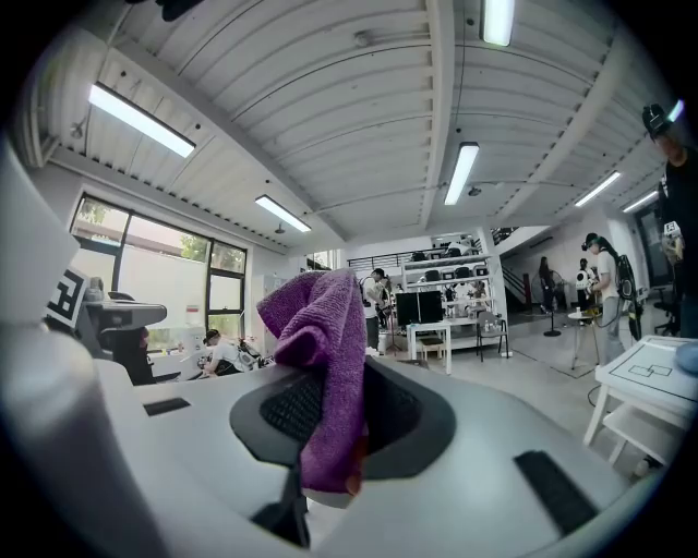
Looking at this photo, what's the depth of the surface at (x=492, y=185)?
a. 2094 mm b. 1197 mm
a
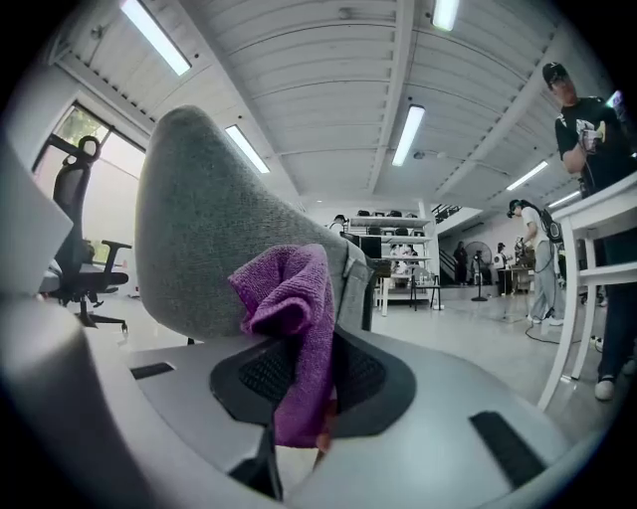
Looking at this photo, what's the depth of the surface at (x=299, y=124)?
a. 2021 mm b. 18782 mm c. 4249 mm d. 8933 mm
a
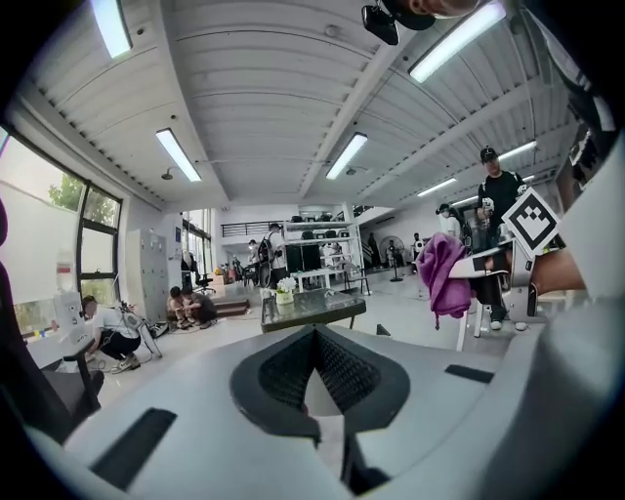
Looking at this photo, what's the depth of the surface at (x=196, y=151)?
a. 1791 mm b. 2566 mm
a
